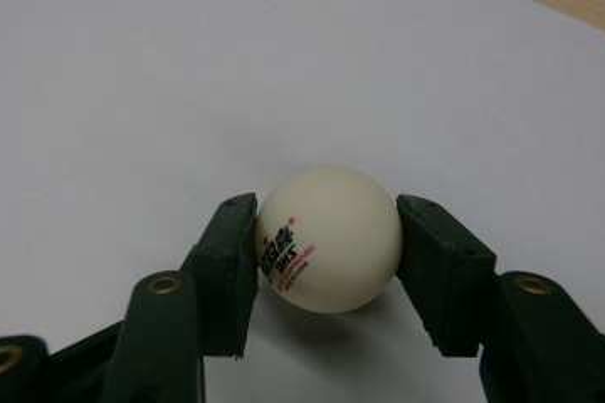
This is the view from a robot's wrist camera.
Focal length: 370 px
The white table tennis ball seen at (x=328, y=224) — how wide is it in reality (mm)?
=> About 31 millimeters.
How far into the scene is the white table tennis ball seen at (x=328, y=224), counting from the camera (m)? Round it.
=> The white table tennis ball seen at (x=328, y=224) sits about 0.07 meters away.
